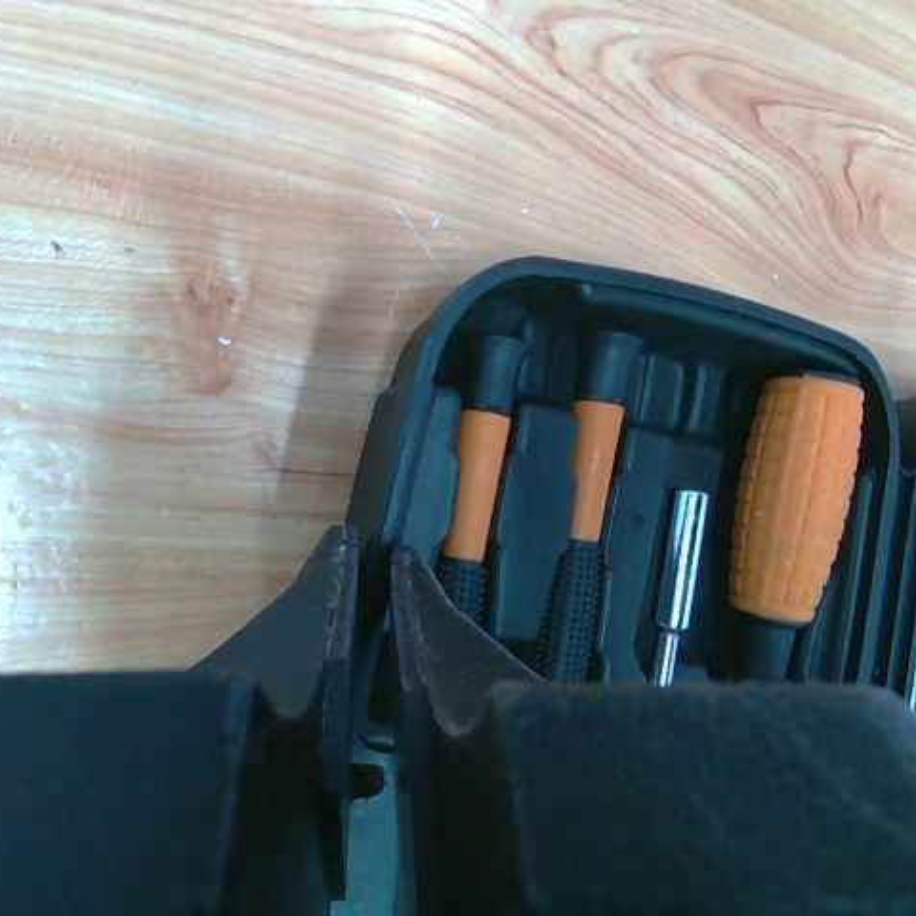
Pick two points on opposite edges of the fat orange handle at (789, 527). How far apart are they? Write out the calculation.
True span ~ 2.5 cm
Opposite edges: (735, 517), (839, 538)
Span in pixels = sqrt((839 - 735)**2 + (538 - 517)**2) = 106 px
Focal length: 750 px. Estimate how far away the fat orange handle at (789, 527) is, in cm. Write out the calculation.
Distance = focal length * true span / span in pixels = 750 * 2.5 / 106 = 17.7 cm
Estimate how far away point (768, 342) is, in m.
0.176
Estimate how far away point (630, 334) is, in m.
0.176
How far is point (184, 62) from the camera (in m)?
0.156
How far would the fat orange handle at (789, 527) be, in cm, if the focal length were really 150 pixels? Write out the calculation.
Distance = focal length * true span / span in pixels = 150 * 2.5 / 106 = 3.5 cm
